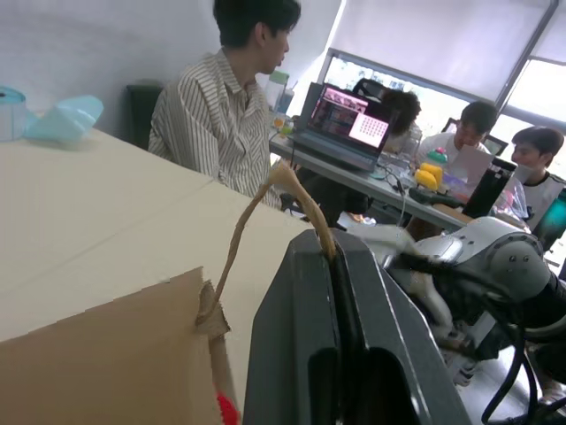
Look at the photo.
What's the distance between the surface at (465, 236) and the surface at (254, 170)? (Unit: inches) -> 32.6in
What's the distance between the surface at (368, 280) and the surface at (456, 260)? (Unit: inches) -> 10.4in
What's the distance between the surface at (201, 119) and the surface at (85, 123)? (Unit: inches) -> 11.1in
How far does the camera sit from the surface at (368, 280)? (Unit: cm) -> 6.9cm
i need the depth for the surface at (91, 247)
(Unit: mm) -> 458mm
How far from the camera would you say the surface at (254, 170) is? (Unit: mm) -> 1090mm
